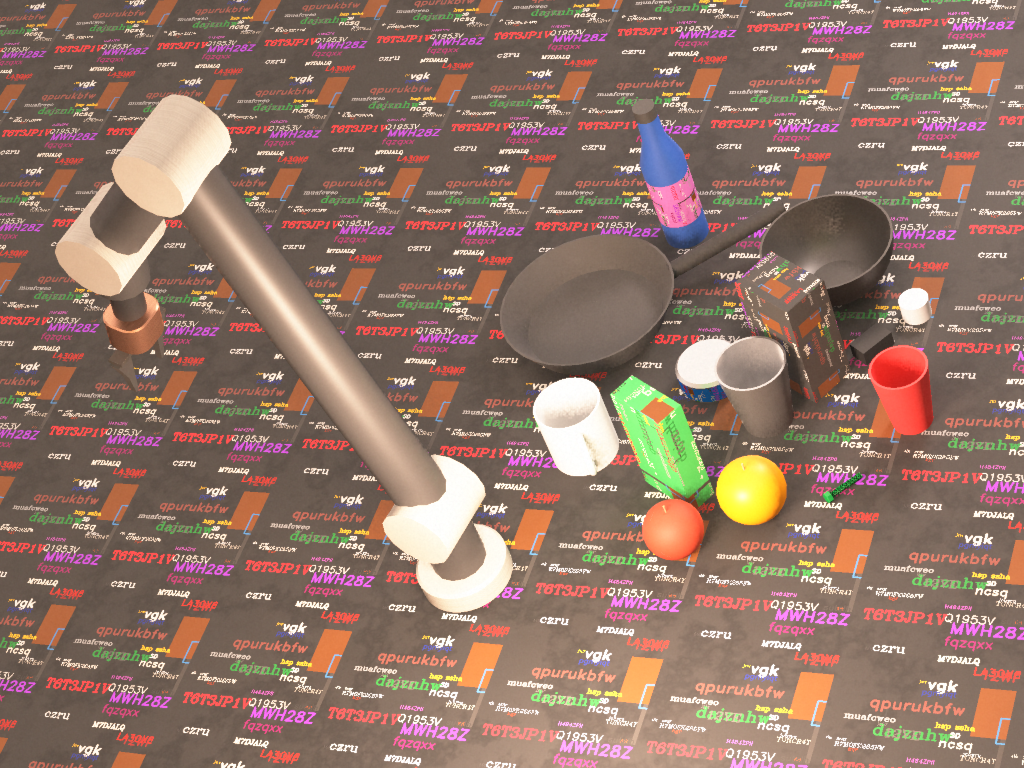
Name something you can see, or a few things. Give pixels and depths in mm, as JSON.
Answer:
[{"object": "mug", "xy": [576, 426], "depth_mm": 2943}, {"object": "pan", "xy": [602, 297], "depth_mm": 3211}]

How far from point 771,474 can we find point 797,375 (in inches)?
7.19

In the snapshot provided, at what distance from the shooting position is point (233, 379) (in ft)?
10.93

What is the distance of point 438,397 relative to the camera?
10.440ft

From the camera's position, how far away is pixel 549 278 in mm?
3247

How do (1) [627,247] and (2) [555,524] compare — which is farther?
(1) [627,247]

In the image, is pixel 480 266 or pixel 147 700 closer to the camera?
pixel 147 700

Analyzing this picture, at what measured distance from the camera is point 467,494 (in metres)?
2.84

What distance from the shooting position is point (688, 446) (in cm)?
284.9

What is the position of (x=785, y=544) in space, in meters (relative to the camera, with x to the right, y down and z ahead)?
(0.324, 0.190, 2.832)

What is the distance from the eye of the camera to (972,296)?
301.1 cm

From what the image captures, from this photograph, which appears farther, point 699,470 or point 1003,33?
point 1003,33

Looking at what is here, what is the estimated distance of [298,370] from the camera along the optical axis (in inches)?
105.82

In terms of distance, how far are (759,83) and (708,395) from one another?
61.2 centimetres

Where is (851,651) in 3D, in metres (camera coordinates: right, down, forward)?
(0.383, 0.302, 2.698)

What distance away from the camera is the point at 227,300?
11.327ft

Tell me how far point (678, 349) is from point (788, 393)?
0.23m

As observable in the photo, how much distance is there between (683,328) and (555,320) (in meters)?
0.18
